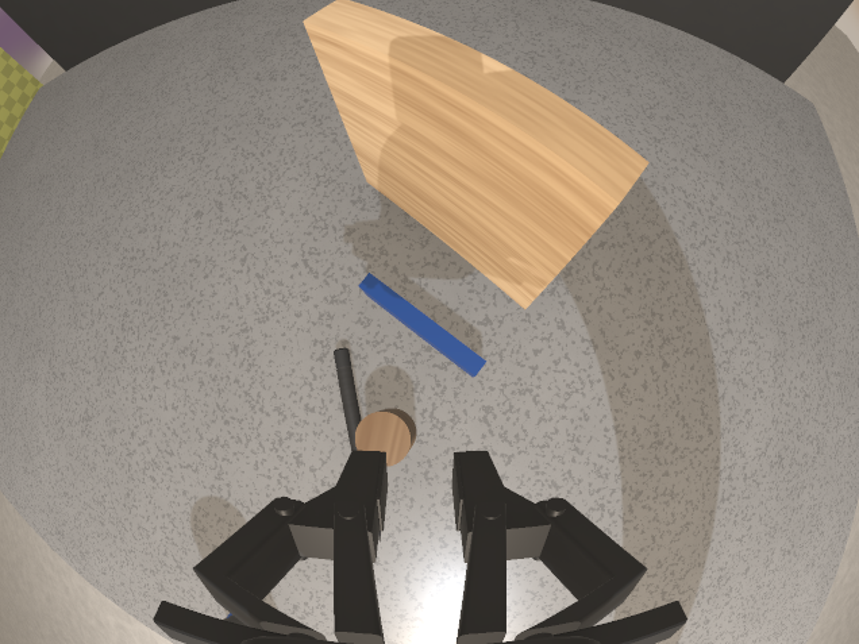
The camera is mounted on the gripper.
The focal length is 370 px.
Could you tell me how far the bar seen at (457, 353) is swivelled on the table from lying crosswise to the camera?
38 degrees
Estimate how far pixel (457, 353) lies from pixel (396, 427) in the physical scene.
0.053 m
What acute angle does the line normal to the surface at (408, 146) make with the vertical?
90 degrees
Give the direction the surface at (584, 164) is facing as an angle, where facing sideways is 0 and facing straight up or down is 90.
89 degrees
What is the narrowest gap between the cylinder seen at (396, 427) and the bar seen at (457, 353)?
0.043 m
